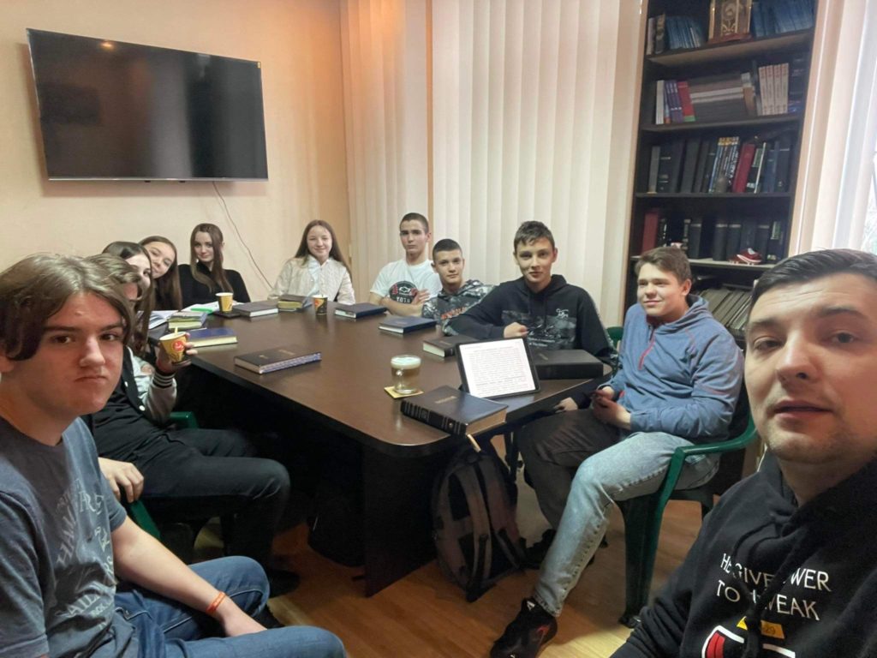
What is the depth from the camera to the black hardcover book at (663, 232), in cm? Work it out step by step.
Edges: (660, 216), (664, 245)
Real size across the line of sight ~ 15.7 cm
Apparent size = sqrt((664 - 660)**2 + (245 - 216)**2) = 29 px
Focal length ~ 560 px
Depth = focal length * real size / apparent size = 560 * 15.7 / 29 = 303.2 cm
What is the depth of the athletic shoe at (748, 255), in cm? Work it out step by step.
Edges: (733, 255), (762, 261)
Real size across the line of sight ~ 14.0 cm
Apparent size = sqrt((762 - 733)**2 + (261 - 255)**2) = 30 px
Depth = focal length * real size / apparent size = 560 * 14.0 / 30 = 261.3 cm
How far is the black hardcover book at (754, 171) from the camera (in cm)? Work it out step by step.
Edges: (761, 143), (752, 192)
Real size across the line of sight ~ 23.2 cm
Apparent size = sqrt((761 - 752)**2 + (192 - 143)**2) = 50 px
Depth = focal length * real size / apparent size = 560 * 23.2 / 50 = 259.8 cm
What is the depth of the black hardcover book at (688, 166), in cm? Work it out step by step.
Edges: (693, 139), (686, 193)
Real size across the line of sight ~ 27.0 cm
Apparent size = sqrt((693 - 686)**2 + (193 - 139)**2) = 54 px
Depth = focal length * real size / apparent size = 560 * 27.0 / 54 = 280.0 cm
